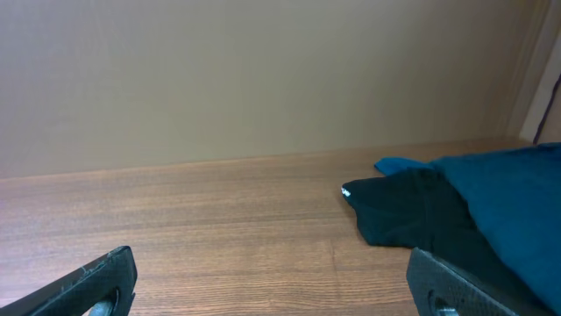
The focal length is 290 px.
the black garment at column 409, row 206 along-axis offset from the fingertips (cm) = 26.0
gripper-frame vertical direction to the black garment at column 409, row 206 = down
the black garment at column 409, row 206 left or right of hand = right
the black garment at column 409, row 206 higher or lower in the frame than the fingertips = higher
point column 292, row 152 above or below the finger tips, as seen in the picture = above
